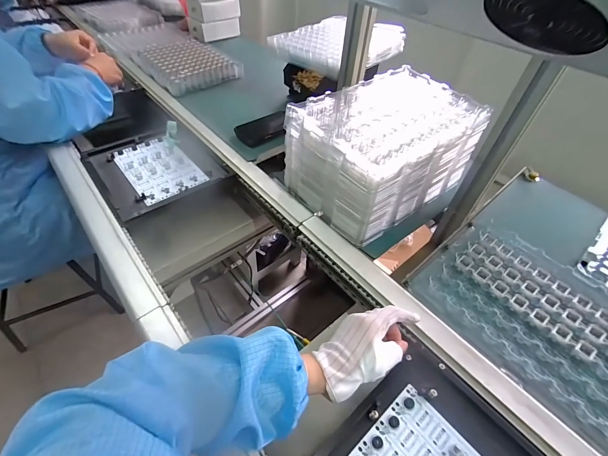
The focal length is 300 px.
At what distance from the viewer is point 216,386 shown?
30.4 centimetres

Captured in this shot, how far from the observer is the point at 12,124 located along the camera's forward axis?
0.60 metres

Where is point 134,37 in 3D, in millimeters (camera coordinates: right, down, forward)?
(-641, -722, 1130)

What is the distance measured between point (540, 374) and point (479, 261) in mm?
170

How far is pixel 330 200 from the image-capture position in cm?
52.3

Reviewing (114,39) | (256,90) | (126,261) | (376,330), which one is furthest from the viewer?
(114,39)

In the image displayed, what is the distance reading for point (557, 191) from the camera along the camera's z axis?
0.60 meters

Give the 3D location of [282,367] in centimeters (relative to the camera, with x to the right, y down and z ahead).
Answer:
(-2.2, 14.6, 31.4)

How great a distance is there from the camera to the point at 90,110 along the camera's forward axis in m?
0.70

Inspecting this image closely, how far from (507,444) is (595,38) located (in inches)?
16.82

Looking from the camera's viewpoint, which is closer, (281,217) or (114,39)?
(281,217)

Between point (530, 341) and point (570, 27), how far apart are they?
14.59 inches

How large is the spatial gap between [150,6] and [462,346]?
1703 mm

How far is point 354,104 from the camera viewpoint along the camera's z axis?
1.821 ft

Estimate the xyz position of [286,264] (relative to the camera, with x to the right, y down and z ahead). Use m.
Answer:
(-0.083, 0.170, 1.401)

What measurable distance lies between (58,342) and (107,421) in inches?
43.73

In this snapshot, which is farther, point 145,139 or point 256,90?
point 256,90

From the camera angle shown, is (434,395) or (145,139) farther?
(145,139)

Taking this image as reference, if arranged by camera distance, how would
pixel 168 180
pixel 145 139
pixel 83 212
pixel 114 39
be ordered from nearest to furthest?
pixel 83 212 → pixel 168 180 → pixel 145 139 → pixel 114 39

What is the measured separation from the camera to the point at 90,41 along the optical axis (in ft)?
2.96

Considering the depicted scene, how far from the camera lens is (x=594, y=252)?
0.52 m

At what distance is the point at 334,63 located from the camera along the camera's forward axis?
0.67 meters

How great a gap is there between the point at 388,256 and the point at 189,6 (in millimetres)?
1253
